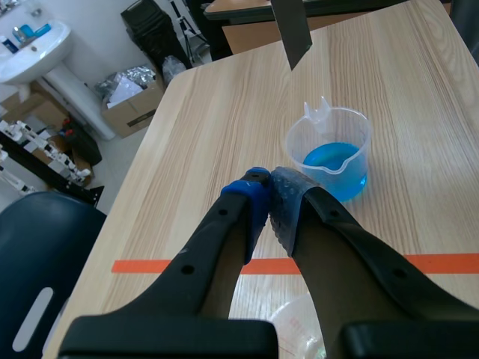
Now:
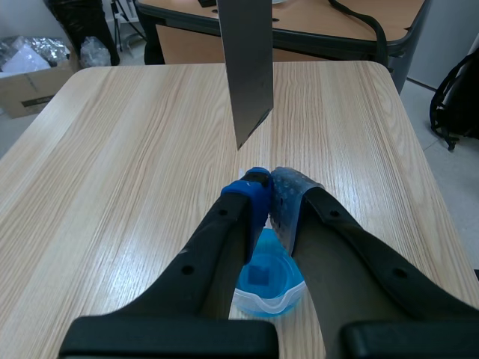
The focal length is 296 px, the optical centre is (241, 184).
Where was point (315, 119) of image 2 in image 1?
[368, 62]
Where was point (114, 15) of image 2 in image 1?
[184, 32]
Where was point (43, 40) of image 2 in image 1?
[134, 69]
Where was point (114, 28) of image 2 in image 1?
[185, 43]
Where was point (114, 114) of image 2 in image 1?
[207, 100]
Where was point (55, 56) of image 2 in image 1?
[144, 80]
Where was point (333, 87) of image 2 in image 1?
[383, 31]
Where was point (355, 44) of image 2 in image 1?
out of view
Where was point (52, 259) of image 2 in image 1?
[188, 196]
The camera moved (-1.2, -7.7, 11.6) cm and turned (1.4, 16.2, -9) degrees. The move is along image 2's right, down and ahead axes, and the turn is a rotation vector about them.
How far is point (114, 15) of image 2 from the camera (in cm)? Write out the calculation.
Same point in image 1: (184, 32)
Lens distortion: small
Without the rotation = (184, 32) rotated by (-1.4, -16.2, 9) degrees = (119, 14)
Parallax in x = 119 - 114 = 5 px, too small to triangulate
Depth by eye ≈ 206.0 cm
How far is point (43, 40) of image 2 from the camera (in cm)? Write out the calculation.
Same point in image 1: (134, 69)
Lens distortion: small
Without the rotation = (134, 69) rotated by (-1.4, -16.2, 9) degrees = (51, 36)
Parallax in x = 51 - 43 = 8 px, too small to triangulate
Depth by eye ≈ 189.3 cm
